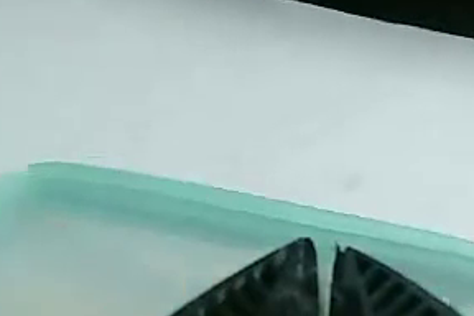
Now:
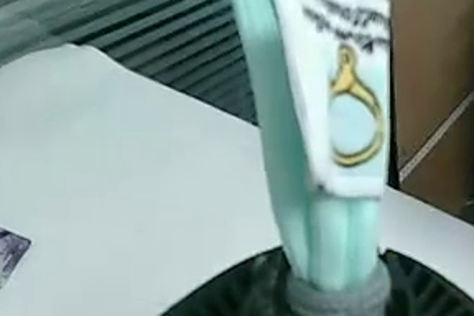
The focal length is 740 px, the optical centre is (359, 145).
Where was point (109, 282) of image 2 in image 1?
out of view
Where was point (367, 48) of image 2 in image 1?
moved
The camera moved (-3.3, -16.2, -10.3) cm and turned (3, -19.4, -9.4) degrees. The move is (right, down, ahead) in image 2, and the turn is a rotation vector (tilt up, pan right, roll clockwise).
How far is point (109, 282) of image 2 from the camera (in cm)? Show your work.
Same point in image 1: out of view, so can't triangulate
Depth ≈ 53.6 cm
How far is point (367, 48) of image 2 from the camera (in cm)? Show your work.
Same point in image 1: it moved, so can't triangulate
Depth ≈ 11.2 cm
